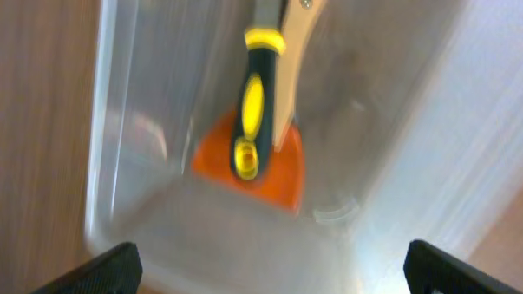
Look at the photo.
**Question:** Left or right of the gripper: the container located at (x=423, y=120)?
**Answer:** Right.

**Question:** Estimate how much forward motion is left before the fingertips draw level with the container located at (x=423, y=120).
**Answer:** 13.1 centimetres.

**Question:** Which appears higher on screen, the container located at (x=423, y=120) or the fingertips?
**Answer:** The container located at (x=423, y=120).

